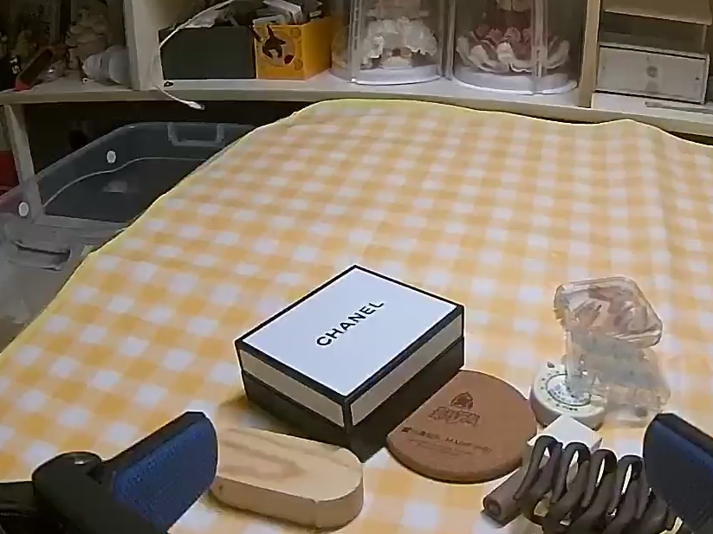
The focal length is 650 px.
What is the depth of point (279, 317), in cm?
41.4
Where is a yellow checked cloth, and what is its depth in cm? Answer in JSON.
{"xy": [519, 200], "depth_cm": 66.2}
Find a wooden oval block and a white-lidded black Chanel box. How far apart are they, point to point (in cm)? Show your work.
Wooden oval block: at (289, 477), depth ≈ 33.2 cm
White-lidded black Chanel box: at (350, 347), depth ≈ 38.5 cm
Offset in the image plane ≈ 7.1 cm
Depth offset = 38.5 − 33.2 = 5.3 cm
Total distance = √(offset in the image plane² + depth offset²) = √(7.1² + 5.3²) = 8.9 cm
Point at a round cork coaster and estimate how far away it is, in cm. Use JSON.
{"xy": [463, 427], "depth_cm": 39.6}
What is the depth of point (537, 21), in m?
0.84
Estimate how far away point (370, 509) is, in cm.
34.4
